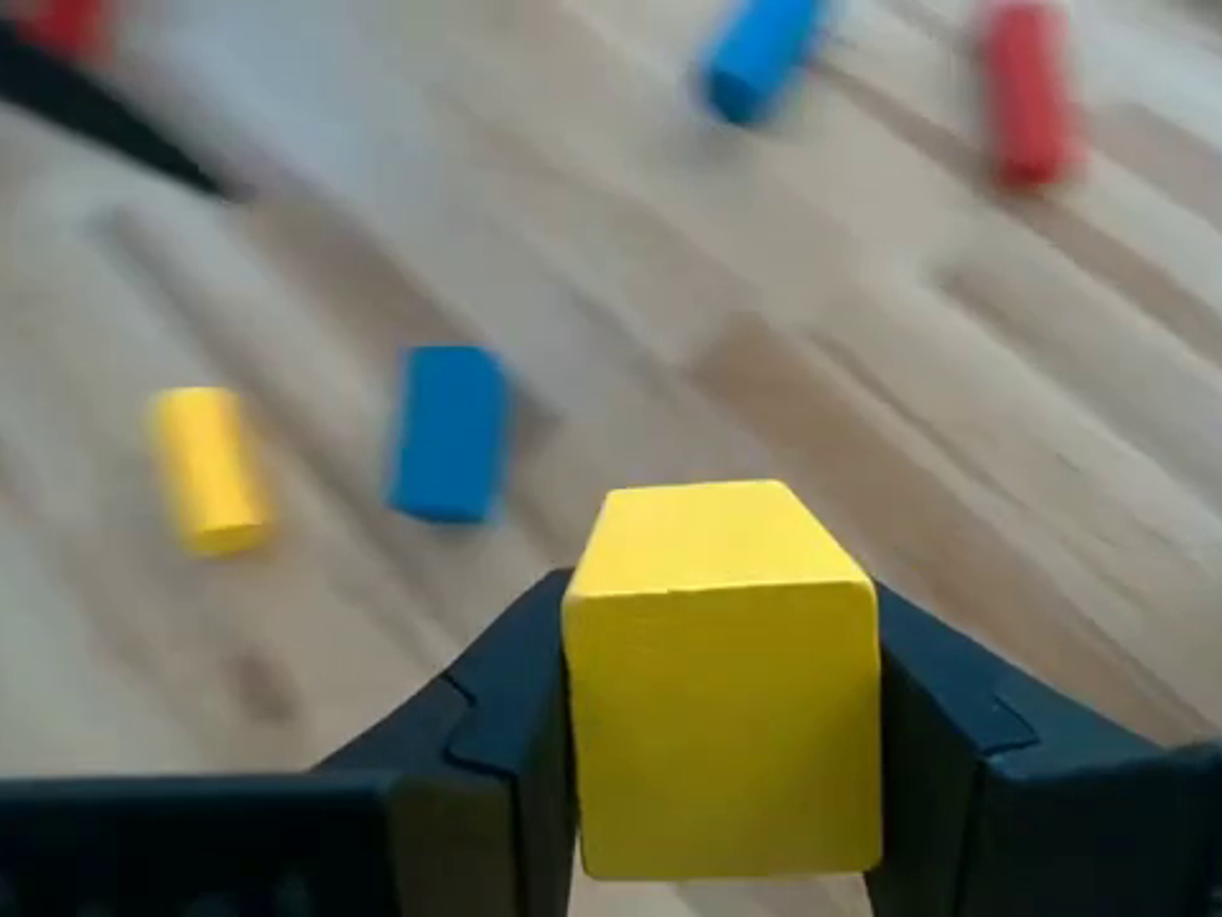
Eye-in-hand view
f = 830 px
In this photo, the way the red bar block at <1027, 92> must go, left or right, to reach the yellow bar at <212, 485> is left.
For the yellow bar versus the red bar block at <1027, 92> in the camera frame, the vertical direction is down.
